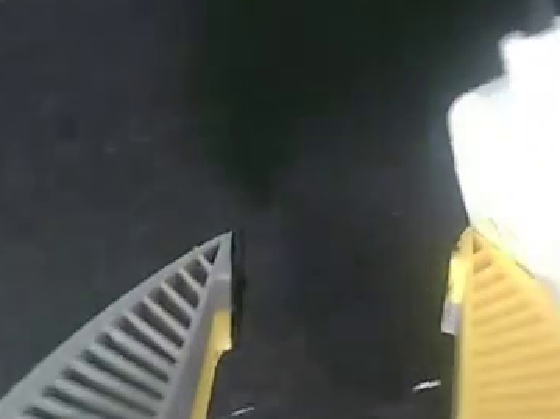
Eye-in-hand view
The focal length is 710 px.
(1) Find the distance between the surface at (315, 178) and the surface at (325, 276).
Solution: Best guess: 21 millimeters.
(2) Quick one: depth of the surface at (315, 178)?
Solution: It's 133 millimeters away.
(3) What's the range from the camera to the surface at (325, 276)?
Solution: The surface at (325, 276) sits about 141 millimeters away.
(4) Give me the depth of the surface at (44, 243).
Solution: Looks like 140 millimeters.
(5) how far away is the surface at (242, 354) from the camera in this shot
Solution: Roughly 149 millimeters.
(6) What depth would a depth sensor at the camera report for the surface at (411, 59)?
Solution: Around 122 millimeters.
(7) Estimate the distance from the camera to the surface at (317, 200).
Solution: Maybe 135 millimeters.
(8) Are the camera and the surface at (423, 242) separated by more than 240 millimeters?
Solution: Nope.
